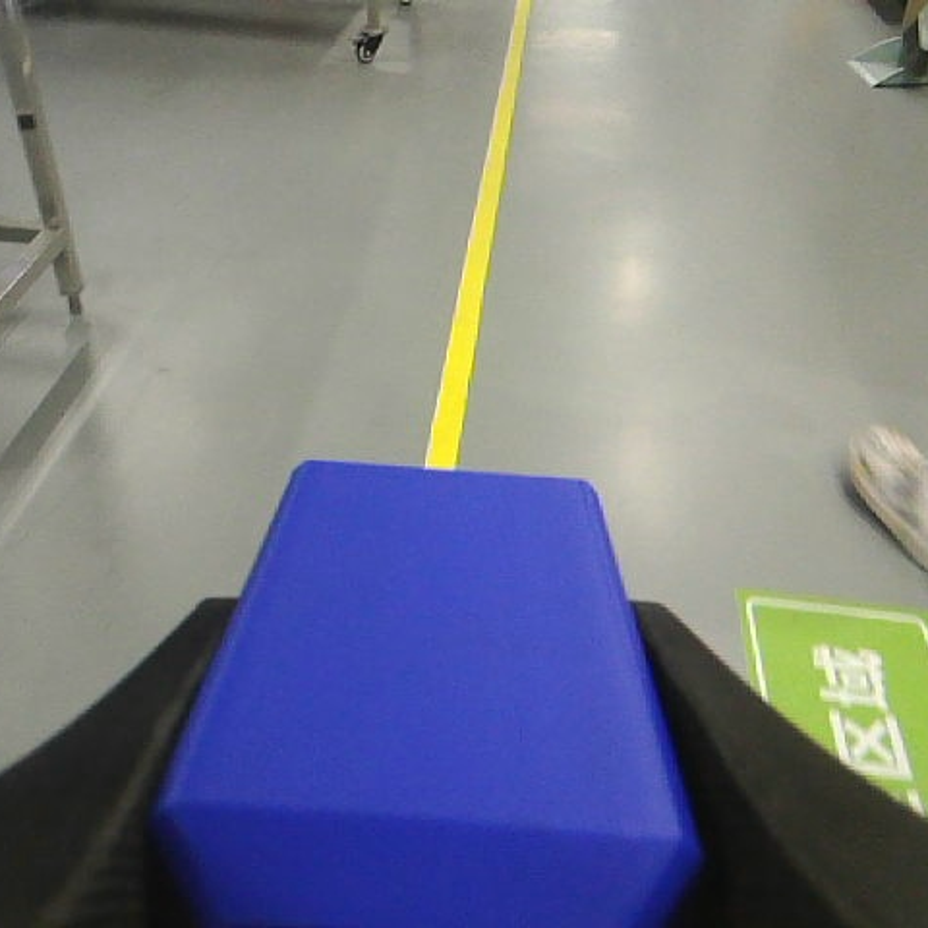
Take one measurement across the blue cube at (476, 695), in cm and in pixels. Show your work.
Actual size ≈ 4.5 cm
Endpoints: (200, 695), (656, 695)
Size in pixels = 656 - 200 = 456 px
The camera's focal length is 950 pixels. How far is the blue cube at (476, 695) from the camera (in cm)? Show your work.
Distance from the camera = focal length * actual size / size in pixels = 950 * 4.5 / 456 = 9.4 cm
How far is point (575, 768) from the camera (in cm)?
8.6
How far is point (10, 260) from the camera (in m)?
2.170
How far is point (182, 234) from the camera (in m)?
2.280
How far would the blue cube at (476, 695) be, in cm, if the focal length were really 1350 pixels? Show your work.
Distance from the camera = focal length * actual size / size in pixels = 1350 * 4.5 / 456 = 13.3 cm
